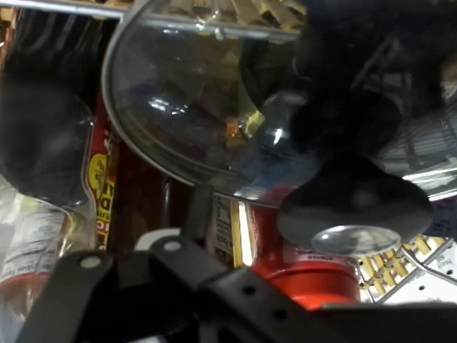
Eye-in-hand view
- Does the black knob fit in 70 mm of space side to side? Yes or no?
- yes
